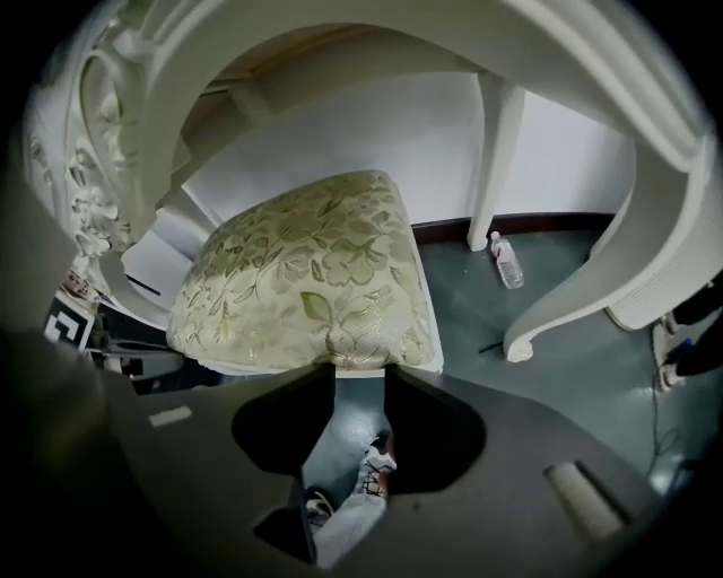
So how far away from us is the spot at (x=284, y=154) in this picture? No need to be exact.
=> 0.36 metres, roughly.
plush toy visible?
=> nope
Any plastic bottle in view?
=> yep
Any idea how far the spot at (x=454, y=225) is from the spot at (x=299, y=176)? No need to be exact.
=> Just about 0.52 metres.
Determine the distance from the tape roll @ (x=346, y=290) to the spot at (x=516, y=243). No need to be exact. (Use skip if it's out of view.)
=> skip
